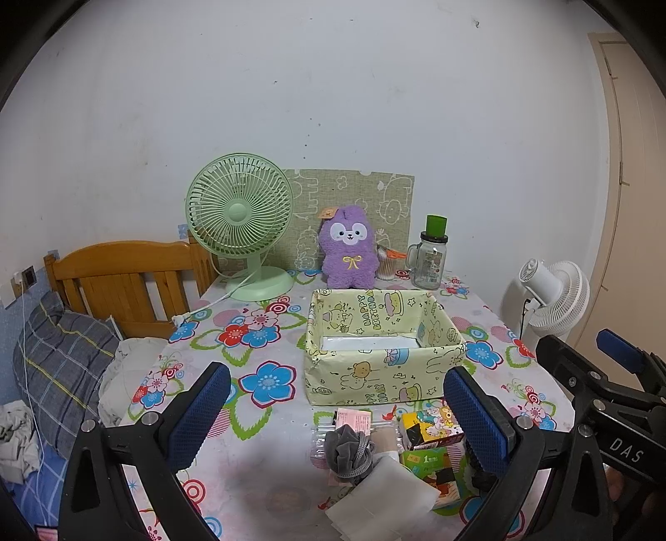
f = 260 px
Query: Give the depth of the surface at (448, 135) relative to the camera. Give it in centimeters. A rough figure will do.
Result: approx. 58 centimeters
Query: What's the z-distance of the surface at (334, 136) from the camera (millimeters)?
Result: approx. 574 millimeters
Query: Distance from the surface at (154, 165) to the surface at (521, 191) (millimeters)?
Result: approx. 1167 millimeters
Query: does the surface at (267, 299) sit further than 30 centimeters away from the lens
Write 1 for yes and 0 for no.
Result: 1
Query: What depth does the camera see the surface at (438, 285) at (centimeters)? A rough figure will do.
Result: approx. 62 centimeters
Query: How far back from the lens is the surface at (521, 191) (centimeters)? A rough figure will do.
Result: approx. 65 centimeters
